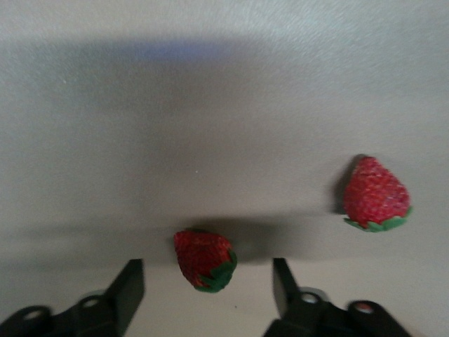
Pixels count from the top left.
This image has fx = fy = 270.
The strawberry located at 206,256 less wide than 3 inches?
yes

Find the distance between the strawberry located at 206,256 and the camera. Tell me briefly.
Close to 5.8 inches.

